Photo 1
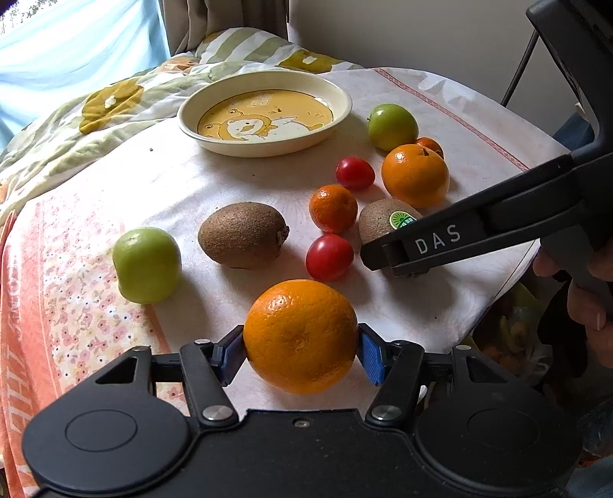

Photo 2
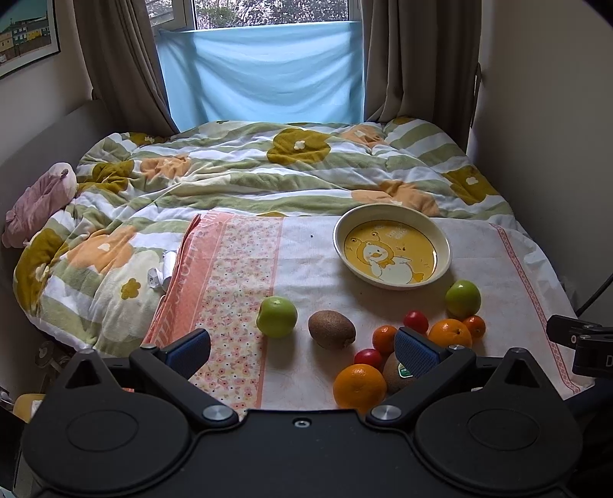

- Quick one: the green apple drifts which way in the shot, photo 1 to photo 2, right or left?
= right
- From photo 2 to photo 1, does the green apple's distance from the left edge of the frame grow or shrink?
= shrink
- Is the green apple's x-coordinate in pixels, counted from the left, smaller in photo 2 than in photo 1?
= no
